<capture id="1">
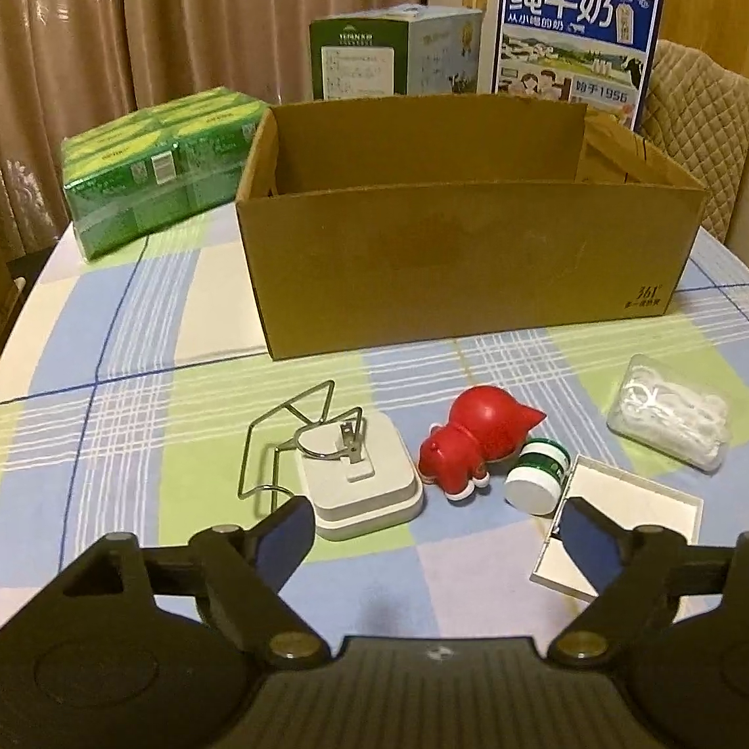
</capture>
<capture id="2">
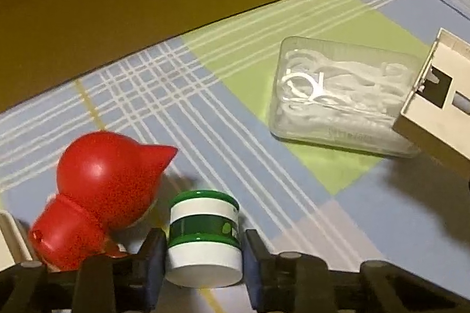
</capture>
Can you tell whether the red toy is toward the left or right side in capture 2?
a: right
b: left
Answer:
b: left
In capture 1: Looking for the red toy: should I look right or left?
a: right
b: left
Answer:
a: right
